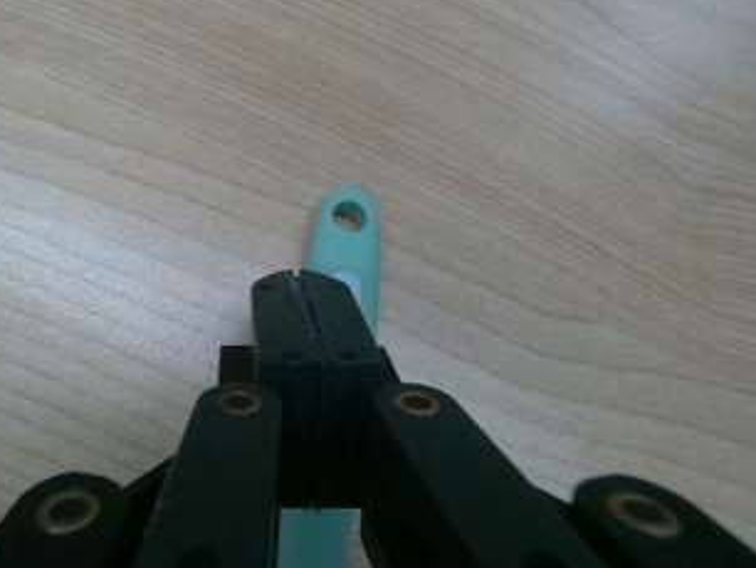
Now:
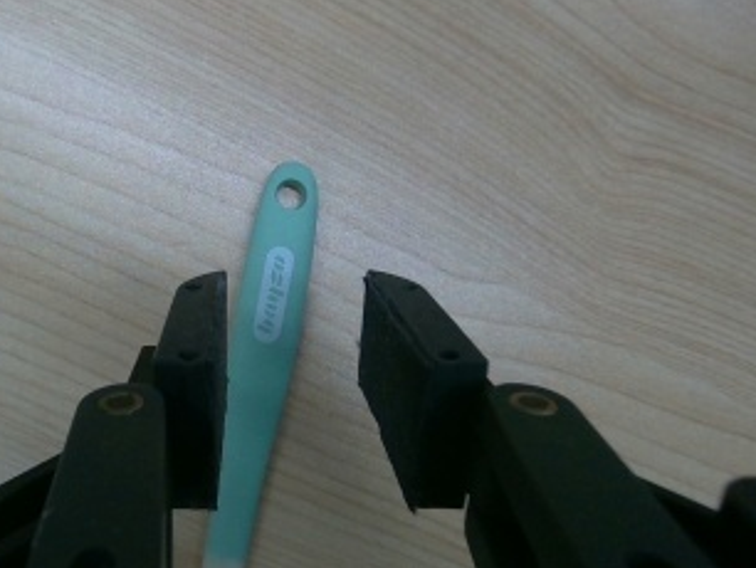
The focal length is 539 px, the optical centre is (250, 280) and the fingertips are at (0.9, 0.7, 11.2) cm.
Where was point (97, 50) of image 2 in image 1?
[140, 83]
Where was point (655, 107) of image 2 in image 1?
[713, 142]
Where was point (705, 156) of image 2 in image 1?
out of view
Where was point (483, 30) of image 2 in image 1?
[527, 72]
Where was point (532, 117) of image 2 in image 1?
[594, 150]
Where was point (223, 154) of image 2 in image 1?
[274, 183]
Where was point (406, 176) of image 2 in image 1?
[473, 207]
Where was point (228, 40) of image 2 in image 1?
[275, 76]
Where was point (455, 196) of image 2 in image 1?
[529, 227]
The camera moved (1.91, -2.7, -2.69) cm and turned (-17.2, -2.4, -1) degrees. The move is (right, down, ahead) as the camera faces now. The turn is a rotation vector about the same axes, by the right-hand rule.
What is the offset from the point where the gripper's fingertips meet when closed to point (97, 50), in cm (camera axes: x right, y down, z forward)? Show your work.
Same point in image 1: (140, 83)
Lens distortion: small
With the camera's turn undone = (140, 83) rotated by (17.2, 2.4, 1) degrees = (152, -130)
Parallax in y = -130 - 50 = -180 px
Pixels from centre = -130 - 280 = -410 px
Depth = (focal length × move down - pixels from centre × move ahead) / parallax = (539 × (-2.7) - (-410) × (-2.69)) / (-180) = (-1455.3 - 1102.9) / (-180) = -2558.2 / (-180) = 14.2 cm
Right of the camera = (x - centre x) × depth / focal length = (97 - 250) × 14.2 / 539 = -4.0 cm
Down from the camera = (y - centre y) × depth / focal length = (50 - 280) × 14.2 / 539 = -6.1 cm
From the fingertips = (right, down, depth) - fingertips = (-4.0, -6.1, 14.2) - (0.9, 0.7, 11.2) = (-4.9, -6.8, 3.0) cm
Between the fingers? no
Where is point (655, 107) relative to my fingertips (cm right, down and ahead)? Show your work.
Same point in image 1: (713, 142)
Lens distortion: small
With the camera's turn undone = (713, 142) rotated by (17.2, 2.4, 1) degrees = (827, -51)
Parallax in x = 827 - 655 = 172 px
Pixels from centre = 827 - 250 = 577 px
Depth = (focal length × move right - pixels from centre × move ahead) / parallax = (539 × 1.91 - 577 × (-2.69)) / 172 = (1029.49 - (-1552.13)) / 172 = 2581.62 / 172 = 15.0 cm
Right of the camera ≈ 11.4 cm
Down from the camera ≈ -4.9 cm
From the fingertips = (right, down, depth) - fingertips = (11.4, -4.9, 15.0) - (0.9, 0.7, 11.2) = (10.5, -5.6, 3.8) cm
Between the fingers? no
